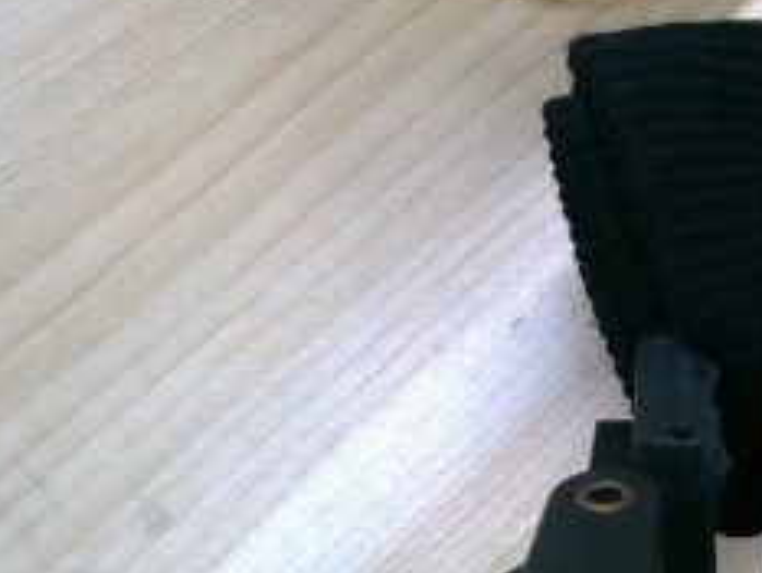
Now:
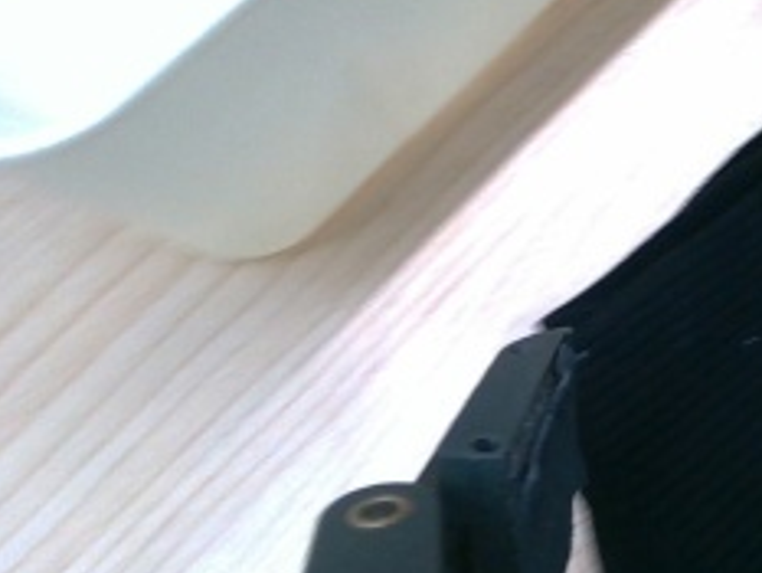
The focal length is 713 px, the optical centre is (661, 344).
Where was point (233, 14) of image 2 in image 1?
out of view
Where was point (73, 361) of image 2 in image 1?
[377, 83]
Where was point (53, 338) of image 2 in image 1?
[357, 58]
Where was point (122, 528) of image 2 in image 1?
[426, 254]
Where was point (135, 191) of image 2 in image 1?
out of view
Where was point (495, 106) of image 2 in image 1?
out of view
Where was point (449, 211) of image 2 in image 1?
out of view
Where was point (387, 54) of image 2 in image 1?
out of view
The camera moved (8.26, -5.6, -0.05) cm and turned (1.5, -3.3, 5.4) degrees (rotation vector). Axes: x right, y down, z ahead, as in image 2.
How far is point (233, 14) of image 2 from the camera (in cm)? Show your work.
In image 1: out of view, so can't triangulate
Depth ≈ 11.2 cm
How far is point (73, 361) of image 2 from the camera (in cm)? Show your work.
In image 1: (377, 83)
Lens distortion: small
With the camera's turn undone = (377, 83) rotated by (-1.5, 3.3, -5.4) degrees = (404, 134)
Disparity in x = 404 − 73 = 331 px
Pixels from centre = 404 − 661 = -257 px
Depth = (focal length × move right − pixels from centre × move ahead) / disparity = (713 × 8.26 − (-257) × (-0.05)) / 331 = (5889.38 − 12.85) / 331 = 5876.53 / 331 = 17.8 cm
